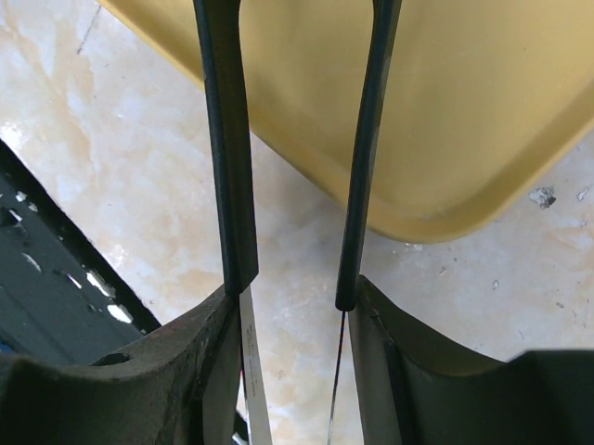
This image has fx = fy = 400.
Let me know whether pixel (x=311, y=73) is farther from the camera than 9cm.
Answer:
Yes.
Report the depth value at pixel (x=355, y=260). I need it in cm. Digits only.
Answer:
12.9
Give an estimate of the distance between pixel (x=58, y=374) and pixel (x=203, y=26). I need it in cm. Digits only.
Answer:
8.7
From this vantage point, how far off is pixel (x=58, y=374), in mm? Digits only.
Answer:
39
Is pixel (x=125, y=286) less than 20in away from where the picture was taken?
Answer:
Yes.
